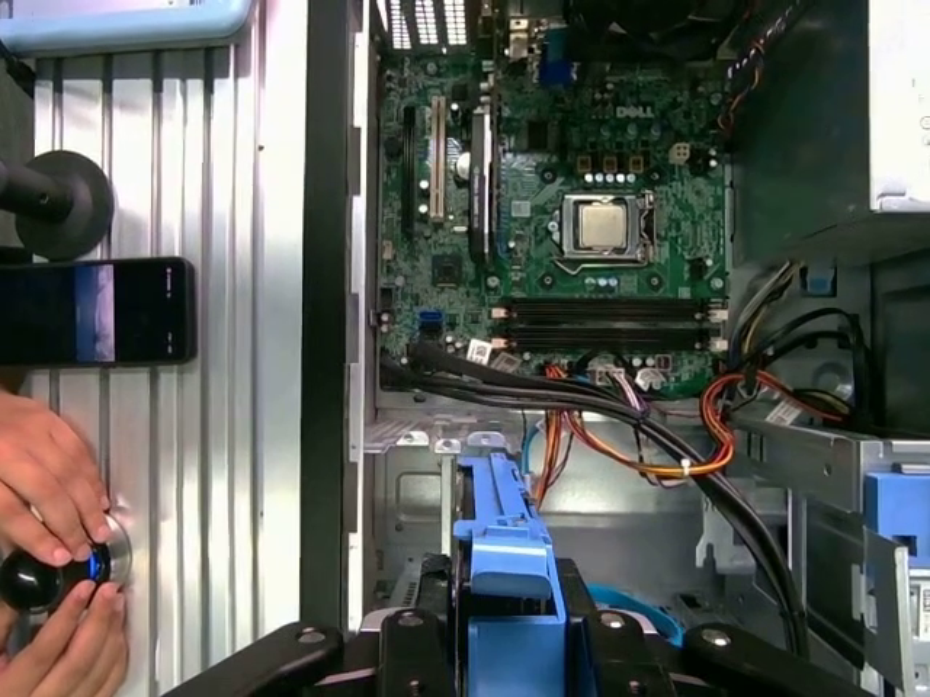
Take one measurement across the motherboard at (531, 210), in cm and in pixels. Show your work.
Real span ~ 24.5 cm
Edges: (380, 210), (726, 212)
Apparent span = sqrt((726 - 380)**2 + (212 - 210)**2) = 346 px
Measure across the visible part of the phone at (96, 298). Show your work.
Real span ~ 7.7 cm
Edges: (96, 261), (98, 364)
Apparent span = sqrt((98 - 96)**2 + (364 - 261)**2) = 103 px
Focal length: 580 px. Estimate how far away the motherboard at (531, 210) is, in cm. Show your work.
Distance = focal length * real span / apparent span = 580 * 24.5 / 346 = 41.1 cm
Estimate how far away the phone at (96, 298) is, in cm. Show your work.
Distance = focal length * real span / apparent span = 580 * 7.7 / 103 = 43.4 cm
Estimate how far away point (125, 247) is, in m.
0.433
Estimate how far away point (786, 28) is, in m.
0.336
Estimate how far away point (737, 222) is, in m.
0.405
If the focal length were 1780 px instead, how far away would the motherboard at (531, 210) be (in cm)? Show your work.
Distance = focal length * real span / apparent span = 1780 * 24.5 / 346 = 126.0 cm
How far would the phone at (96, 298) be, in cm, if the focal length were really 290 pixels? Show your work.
Distance = focal length * real span / apparent span = 290 * 7.7 / 103 = 21.7 cm
